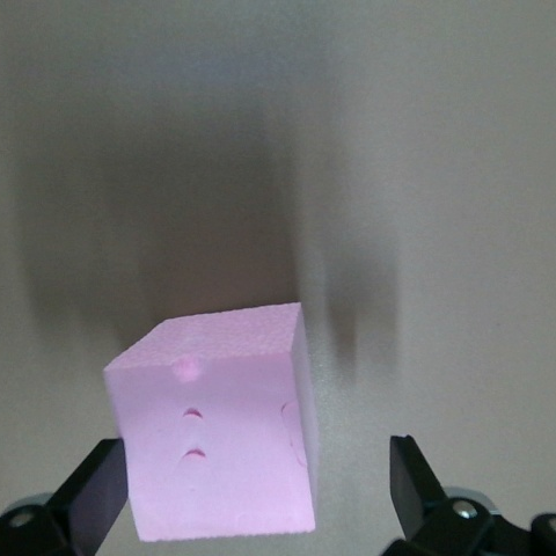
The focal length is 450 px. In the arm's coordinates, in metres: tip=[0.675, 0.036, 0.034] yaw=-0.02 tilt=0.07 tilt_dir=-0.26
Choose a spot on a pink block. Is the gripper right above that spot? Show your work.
Pink block: at (212, 400)
Where the gripper would land: (259, 442)
Error right in the image ≈ -0.014 m
Error up in the image ≈ 0.026 m
Image right, in the arm's axes = (cos(yaw), sin(yaw)) = (cos(-0.02), sin(-0.02)) = (1.000, -0.020)
Image up, in the arm's axes = (-sin(yaw), cos(yaw)) = (0.020, 1.000)
Move = error right · image right + error up · image up = -0.014 · (1.000, -0.020) + 0.026 · (0.020, 1.000) = (-0.013, 0.026) m
Goal = tip + move = (0.675, 0.036) + (-0.013, 0.026) = (0.662, 0.062) m
Length of the move = √((-0.013)² + 0.026²) = 0.029 m
Lined up (within 0.02 m)? 0.029 ≥ 0.02, so no
